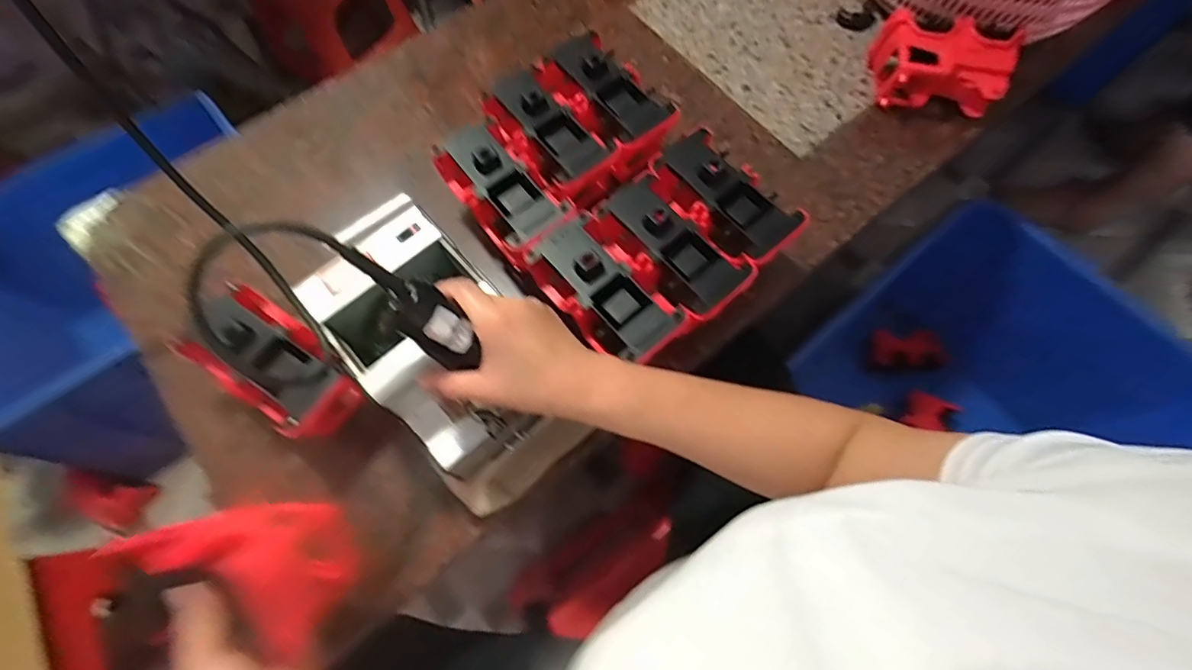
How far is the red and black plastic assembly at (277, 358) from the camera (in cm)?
45.8
